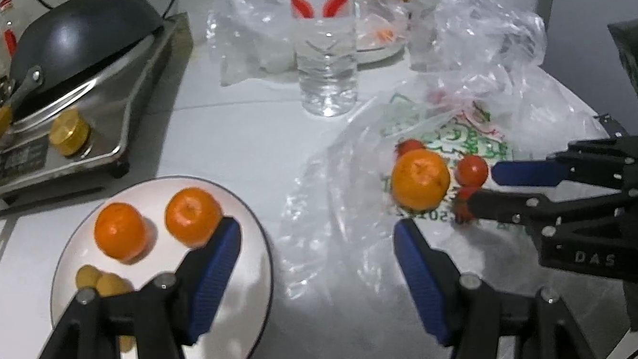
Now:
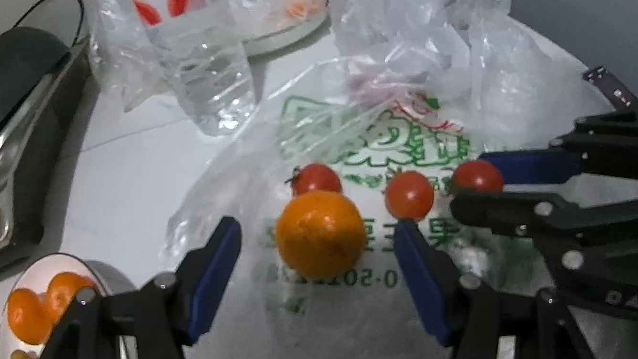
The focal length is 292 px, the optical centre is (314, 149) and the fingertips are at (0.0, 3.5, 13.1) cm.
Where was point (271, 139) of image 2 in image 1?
[381, 120]
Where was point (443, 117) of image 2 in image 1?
[492, 127]
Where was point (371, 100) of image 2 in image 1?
[448, 106]
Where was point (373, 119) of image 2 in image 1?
[446, 120]
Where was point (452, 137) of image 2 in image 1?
[496, 142]
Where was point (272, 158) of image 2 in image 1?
[377, 135]
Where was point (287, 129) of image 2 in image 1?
[389, 116]
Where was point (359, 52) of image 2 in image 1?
[441, 73]
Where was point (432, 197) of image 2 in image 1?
[487, 174]
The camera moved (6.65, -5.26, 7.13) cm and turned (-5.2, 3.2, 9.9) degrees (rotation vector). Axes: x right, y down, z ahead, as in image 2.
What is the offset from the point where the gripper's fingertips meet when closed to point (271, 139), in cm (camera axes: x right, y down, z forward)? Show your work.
Match in image 1: (381, 120)
Lens distortion: small
With the camera's turn undone = (381, 120) rotated by (5.2, -3.2, -9.9) degrees = (357, 84)
Parallax in x = 357 − 271 = 86 px
Pixels from centre = 357 − 314 = 43 px
Depth = (focal length × move right − pixels from centre × move ahead) ÷ parallax = (292 × 6.65 − 43 × 7.13) ÷ 86 = (1941.8 − 306.59) ÷ 86 = 1635.21 ÷ 86 = 19.0 cm
Right of the camera = (x − centre x) × depth ÷ focal length = (271 − 314) × 19.0 ÷ 292 = -2.8 cm
Down from the camera = (y − centre y) × depth ÷ focal length = (139 − 149) × 19.0 ÷ 292 = -0.7 cm
Offset = (right, down, depth) − fingertips = (-2.8, -0.7, 19.0) − (0.0, 3.5, 13.1) = (-2.8, -4.2, 5.9) cm
Between the fingers? no
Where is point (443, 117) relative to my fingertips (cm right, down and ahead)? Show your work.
Match in image 1: (492, 127)
Lens distortion: too large to triangulate
Estimated depth ≈ 18.9 cm
Right of the camera ≈ 9.0 cm
Down from the camera ≈ -2.2 cm
Offset = (right, down, depth) − fingertips = (9.0, -2.2, 18.9) − (0.0, 3.5, 13.1) = (9.0, -5.7, 5.8) cm
Between the fingers? no
